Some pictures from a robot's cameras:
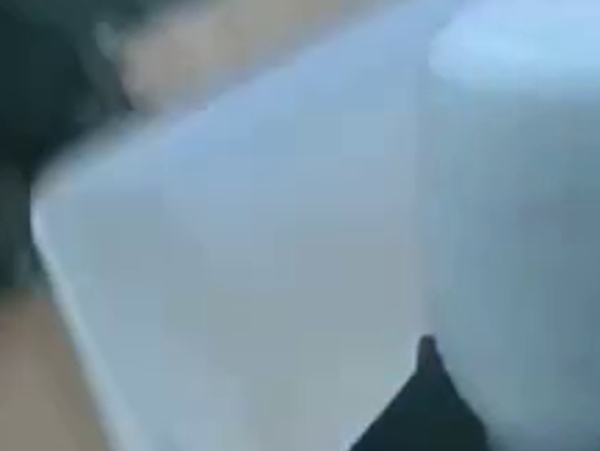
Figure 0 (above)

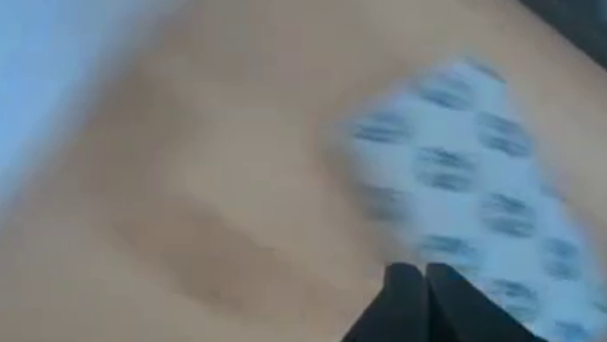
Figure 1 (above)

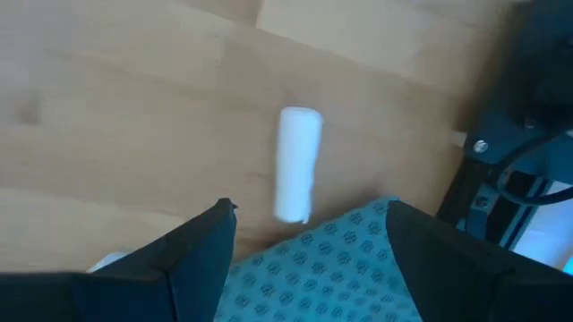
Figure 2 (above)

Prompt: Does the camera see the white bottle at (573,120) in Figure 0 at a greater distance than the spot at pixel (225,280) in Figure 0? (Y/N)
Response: N

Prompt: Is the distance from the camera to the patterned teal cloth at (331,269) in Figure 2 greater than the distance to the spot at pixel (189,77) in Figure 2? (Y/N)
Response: Y

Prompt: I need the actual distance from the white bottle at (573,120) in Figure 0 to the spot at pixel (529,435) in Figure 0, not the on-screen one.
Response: 3.0 centimetres or so.

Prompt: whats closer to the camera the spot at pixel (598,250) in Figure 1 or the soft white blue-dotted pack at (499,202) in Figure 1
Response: The soft white blue-dotted pack at (499,202) in Figure 1 is nearer the lens.

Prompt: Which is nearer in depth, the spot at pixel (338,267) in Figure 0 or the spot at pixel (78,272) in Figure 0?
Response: That's the spot at pixel (78,272) in Figure 0.

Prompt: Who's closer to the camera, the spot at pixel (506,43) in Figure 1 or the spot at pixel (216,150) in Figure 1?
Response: That would be the spot at pixel (216,150) in Figure 1.

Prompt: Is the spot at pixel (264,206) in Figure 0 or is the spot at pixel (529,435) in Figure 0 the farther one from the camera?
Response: It's the spot at pixel (264,206) in Figure 0.

